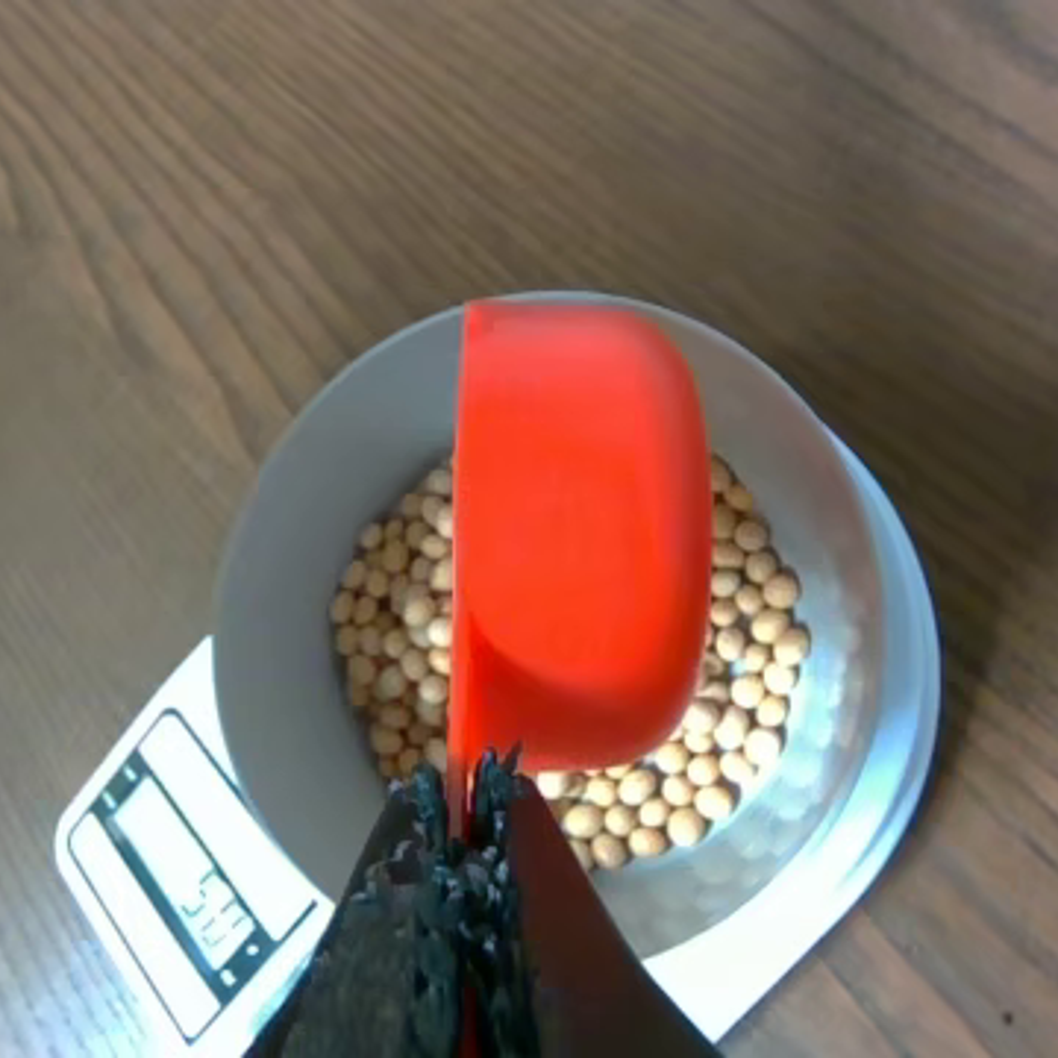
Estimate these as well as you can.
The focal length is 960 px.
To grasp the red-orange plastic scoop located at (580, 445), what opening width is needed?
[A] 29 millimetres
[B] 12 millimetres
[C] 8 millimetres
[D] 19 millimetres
A
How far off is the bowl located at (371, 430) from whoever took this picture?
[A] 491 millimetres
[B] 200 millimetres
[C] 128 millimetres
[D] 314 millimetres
B
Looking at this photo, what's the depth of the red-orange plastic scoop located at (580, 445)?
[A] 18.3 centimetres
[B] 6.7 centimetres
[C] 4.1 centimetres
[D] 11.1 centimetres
D
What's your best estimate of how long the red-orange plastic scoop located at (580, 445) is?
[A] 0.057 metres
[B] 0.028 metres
A
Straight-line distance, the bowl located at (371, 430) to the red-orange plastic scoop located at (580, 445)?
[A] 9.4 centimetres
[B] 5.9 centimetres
A
